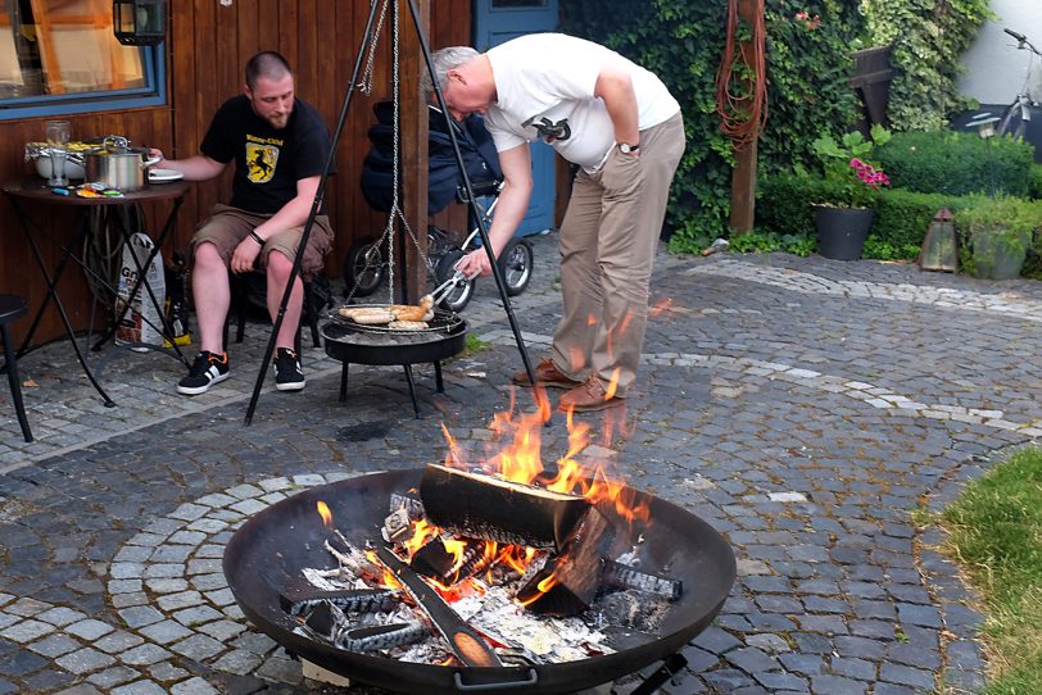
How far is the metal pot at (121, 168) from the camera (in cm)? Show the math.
Edges: (84, 158), (150, 158)
True span ~ 31.9 cm
Span in the image = 150 - 84 = 66 px
Focal length ~ 1250 px
Distance from the camera = focal length * true span / span in the image = 1250 * 31.9 / 66 = 604.2 cm
